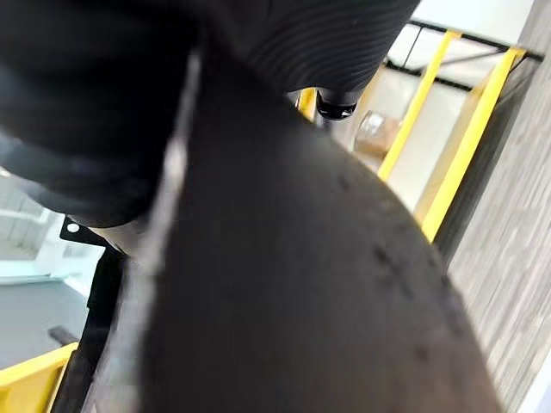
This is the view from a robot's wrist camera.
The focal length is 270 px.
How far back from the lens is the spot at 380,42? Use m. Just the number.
0.073
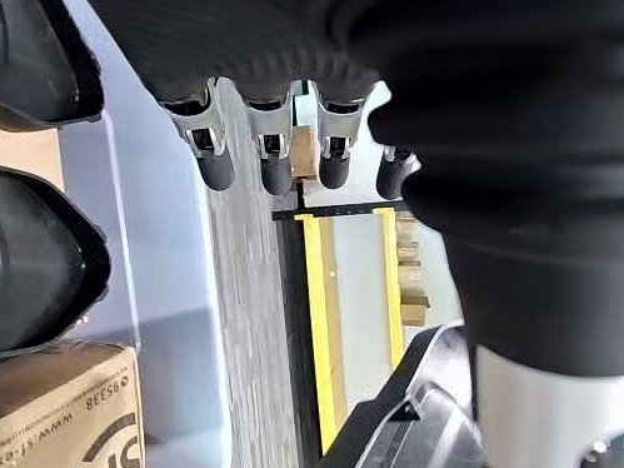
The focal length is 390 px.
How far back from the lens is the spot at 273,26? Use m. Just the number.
0.077
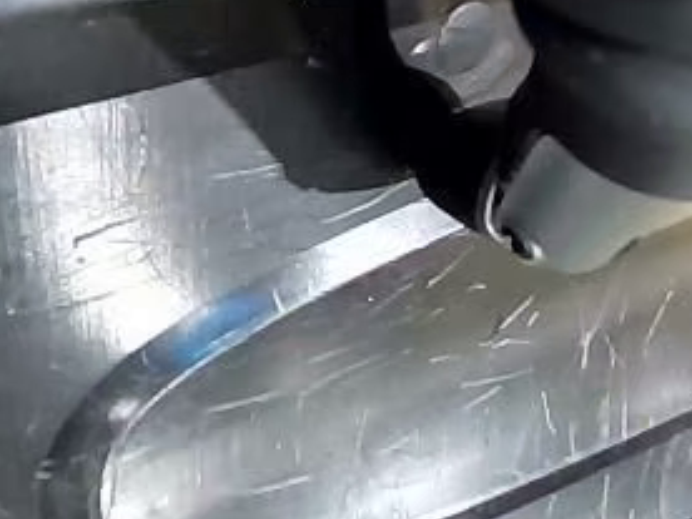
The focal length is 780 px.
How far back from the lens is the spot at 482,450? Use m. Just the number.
0.165
